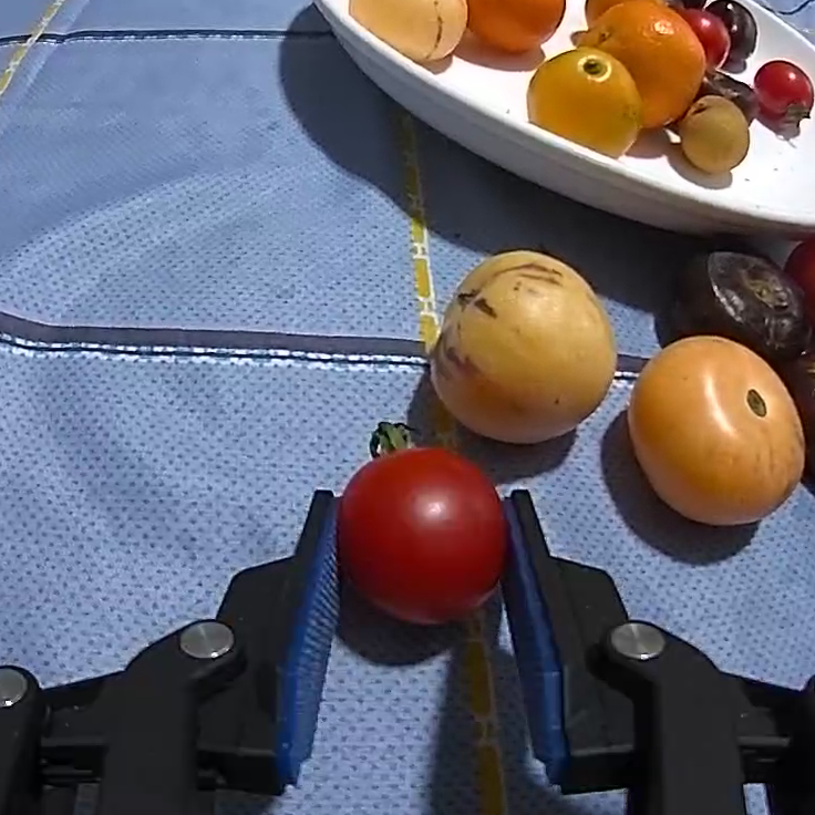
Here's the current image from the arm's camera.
Question: Discarding the one that sits higher in the picture, which of the small red tomato located at [425, 539] or the pale yellow fruit located at [522, 348] is kept?
Options: the small red tomato | the pale yellow fruit
Answer: the small red tomato

Question: Scanning the photo from left to right, which object comes up first: the small red tomato located at [425, 539] or the orange fruit located at [712, 429]?
Options: the orange fruit | the small red tomato
Answer: the small red tomato

Question: A curtain is raised over the photo from its bottom edge. Which of the small red tomato located at [425, 539] or the pale yellow fruit located at [522, 348] gets covered first?
Options: the pale yellow fruit | the small red tomato
Answer: the small red tomato

Question: Which side of the orange fruit located at [712, 429] is the midpoint between the pale yellow fruit located at [522, 348] and the orange fruit located at [712, 429], right or left?
Options: left | right
Answer: left

